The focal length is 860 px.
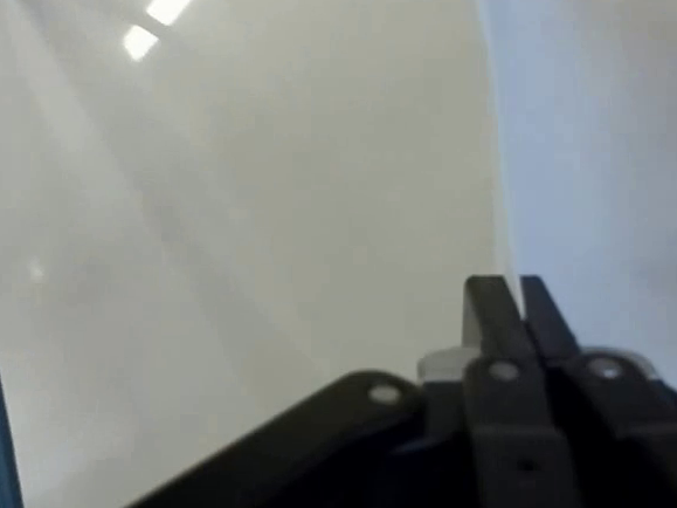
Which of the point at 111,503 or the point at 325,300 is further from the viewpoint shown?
the point at 111,503

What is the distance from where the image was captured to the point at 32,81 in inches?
16.91

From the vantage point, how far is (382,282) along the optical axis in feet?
1.05

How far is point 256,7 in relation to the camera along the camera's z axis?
1.030ft

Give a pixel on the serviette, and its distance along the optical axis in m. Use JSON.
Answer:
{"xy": [654, 149], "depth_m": 0.190}

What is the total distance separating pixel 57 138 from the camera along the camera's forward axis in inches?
16.95

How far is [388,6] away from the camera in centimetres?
27.6

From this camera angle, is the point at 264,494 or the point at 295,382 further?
the point at 295,382

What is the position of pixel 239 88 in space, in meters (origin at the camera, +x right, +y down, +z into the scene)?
(-0.039, -0.065, 0.335)

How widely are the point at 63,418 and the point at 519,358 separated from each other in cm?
45.6

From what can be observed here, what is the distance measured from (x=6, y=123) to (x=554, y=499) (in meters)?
0.43

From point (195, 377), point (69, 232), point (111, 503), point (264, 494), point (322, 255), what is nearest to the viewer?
point (264, 494)

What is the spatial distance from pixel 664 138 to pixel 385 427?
11.1 cm

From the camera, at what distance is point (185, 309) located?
16.13 inches

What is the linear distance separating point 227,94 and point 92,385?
0.23 m

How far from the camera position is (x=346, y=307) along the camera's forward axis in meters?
0.34

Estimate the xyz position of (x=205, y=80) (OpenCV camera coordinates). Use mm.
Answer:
(-54, -71, 346)

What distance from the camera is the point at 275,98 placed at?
0.32 metres
